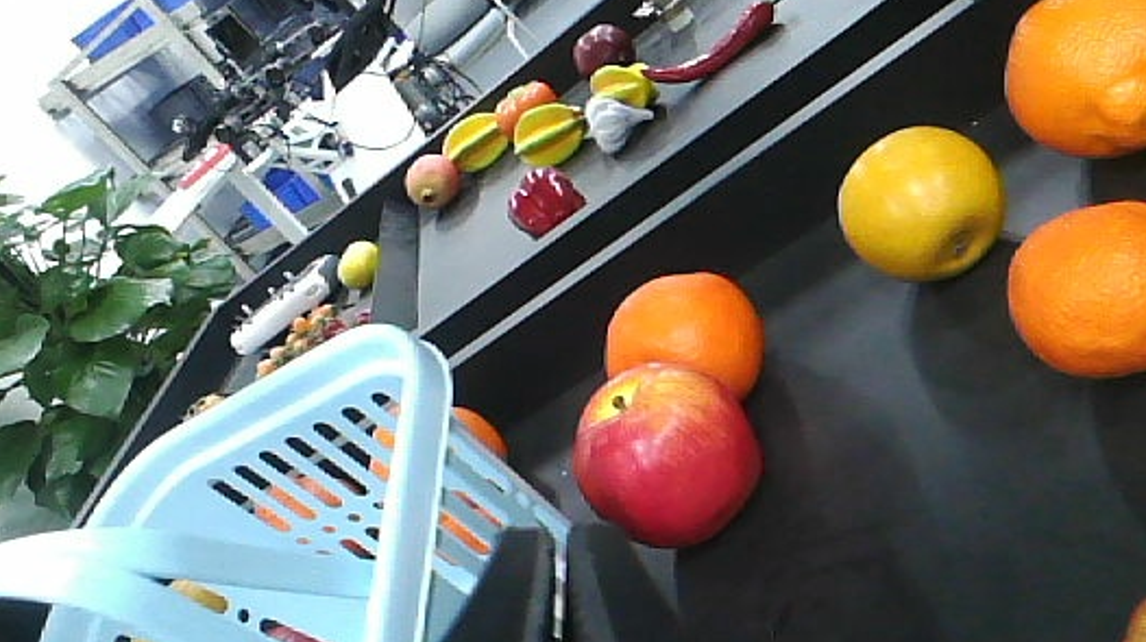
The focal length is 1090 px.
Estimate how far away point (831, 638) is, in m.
0.46
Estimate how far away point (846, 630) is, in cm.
45.7
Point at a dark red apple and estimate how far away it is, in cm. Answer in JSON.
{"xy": [669, 458], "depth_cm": 52.0}
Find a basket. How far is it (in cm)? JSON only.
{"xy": [317, 488], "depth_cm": 47.3}
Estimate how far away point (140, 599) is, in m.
0.28
